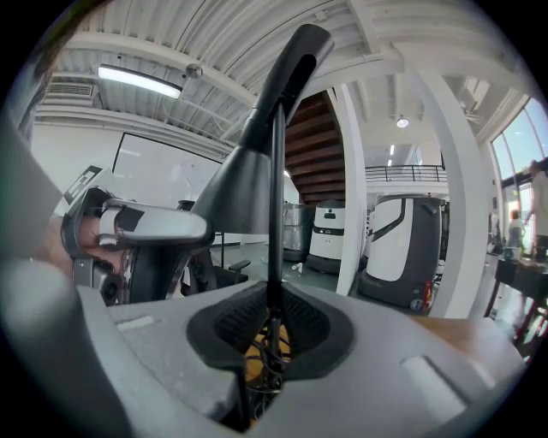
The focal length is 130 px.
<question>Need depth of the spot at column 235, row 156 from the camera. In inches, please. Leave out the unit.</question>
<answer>5.0</answer>
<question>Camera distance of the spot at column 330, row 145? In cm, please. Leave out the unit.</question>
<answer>194.7</answer>
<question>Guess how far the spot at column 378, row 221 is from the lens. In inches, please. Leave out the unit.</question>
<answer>42.3</answer>
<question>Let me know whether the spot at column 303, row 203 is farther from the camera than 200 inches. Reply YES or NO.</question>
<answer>NO</answer>
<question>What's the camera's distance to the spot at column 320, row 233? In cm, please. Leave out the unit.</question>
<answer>183.4</answer>
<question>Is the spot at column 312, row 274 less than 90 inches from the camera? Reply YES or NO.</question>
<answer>YES</answer>
